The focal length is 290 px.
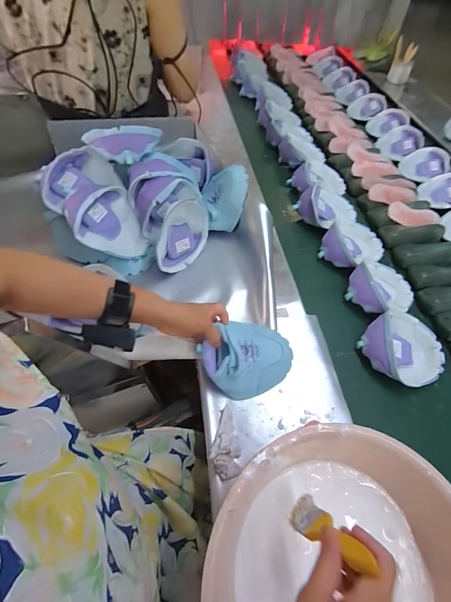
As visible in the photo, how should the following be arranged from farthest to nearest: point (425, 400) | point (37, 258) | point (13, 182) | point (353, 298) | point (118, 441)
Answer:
point (13, 182) > point (353, 298) > point (425, 400) > point (118, 441) > point (37, 258)

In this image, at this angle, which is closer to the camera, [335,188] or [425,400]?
[425,400]

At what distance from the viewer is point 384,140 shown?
3.693ft

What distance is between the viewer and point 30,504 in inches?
7.98

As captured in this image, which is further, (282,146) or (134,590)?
(282,146)

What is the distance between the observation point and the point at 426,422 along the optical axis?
1.616ft

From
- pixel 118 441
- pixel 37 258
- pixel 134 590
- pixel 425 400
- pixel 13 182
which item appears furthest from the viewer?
pixel 13 182

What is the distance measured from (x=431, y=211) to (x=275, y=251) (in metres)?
0.50

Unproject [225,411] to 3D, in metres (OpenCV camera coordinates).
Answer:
(0.003, 0.186, 0.478)

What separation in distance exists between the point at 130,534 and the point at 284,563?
187 mm

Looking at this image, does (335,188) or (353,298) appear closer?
(353,298)

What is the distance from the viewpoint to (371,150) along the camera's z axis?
100.2cm

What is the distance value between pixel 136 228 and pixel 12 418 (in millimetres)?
529

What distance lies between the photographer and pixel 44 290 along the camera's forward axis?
406mm

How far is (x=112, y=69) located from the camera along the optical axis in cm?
76.5

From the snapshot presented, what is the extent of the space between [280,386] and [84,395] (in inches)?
13.37

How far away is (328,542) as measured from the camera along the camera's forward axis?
246 mm

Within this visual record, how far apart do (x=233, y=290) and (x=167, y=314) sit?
9.96 inches

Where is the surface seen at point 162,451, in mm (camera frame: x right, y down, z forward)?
(-97, 245, 467)

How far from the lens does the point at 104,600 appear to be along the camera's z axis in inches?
8.14

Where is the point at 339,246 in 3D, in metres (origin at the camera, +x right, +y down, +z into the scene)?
(0.293, -0.134, 0.715)

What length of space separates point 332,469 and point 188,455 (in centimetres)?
23.2

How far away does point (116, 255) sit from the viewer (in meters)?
0.64
